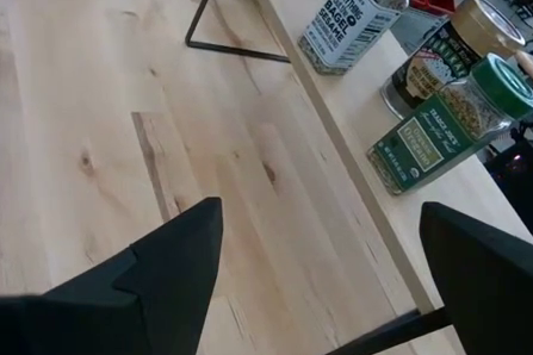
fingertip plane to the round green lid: 12.4 centimeters.
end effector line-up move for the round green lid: Right 11.8 centimeters and up 0.9 centimeters.
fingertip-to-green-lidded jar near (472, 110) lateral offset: Right 10.3 centimeters.
